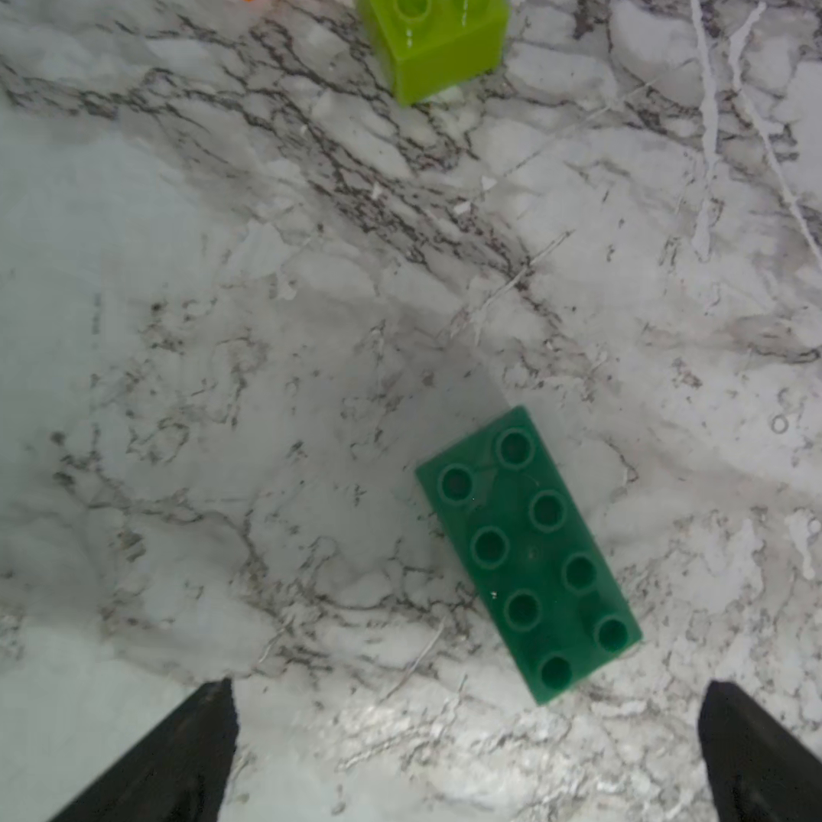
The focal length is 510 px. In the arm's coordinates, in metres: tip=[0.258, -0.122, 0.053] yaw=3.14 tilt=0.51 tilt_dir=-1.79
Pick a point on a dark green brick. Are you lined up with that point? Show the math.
Dark green brick: at (528, 557)
Where the gripper would land: (439, 617)
Error right in the picture ≈ 0.020 m
Error up in the picture ≈ 0.019 m
Picture right, in the arm's axes = (cos(yaw), sin(yaw)) = (cos(3.14), sin(3.14)) = (-1.000, 0.002)
Picture up, in the arm's axes = (-sin(yaw), cos(yaw)) = (-0.002, -1.000)
Move = error right * picture right + error up * picture up = 0.020 * (-1.000, 0.002) + 0.019 * (-0.002, -1.000) = (-0.020, -0.019) m
New position = tip + move = (0.258, -0.122) + (-0.020, -0.019) = (0.238, -0.141) m
Distance to move = sqrt((-0.020)^2 + (-0.019)^2) = 0.028 m
Lined up (within 0.02 m)? 0.028 >= 0.02, so no
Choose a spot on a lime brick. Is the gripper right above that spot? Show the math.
Lime brick: at (433, 20)
Where the gripper would land: (439, 617)
Error right in the picture ≈ -0.003 m
Error up in the picture ≈ 0.141 m
Picture right, in the arm's axes = (cos(yaw), sin(yaw)) = (cos(3.14), sin(3.14)) = (-1.000, 0.002)
Picture up, in the arm's axes = (-sin(yaw), cos(yaw)) = (-0.002, -1.000)
Move = error right * picture right + error up * picture up = -0.003 * (-1.000, 0.002) + 0.141 * (-0.002, -1.000) = (0.003, -0.141) m
New position = tip + move = (0.258, -0.122) + (0.003, -0.141) = (0.261, -0.263) m
Distance to move = sqrt(0.003^2 + (-0.141)^2) = 0.141 m
Lined up (within 0.02 m)? 0.141 >= 0.02, so no
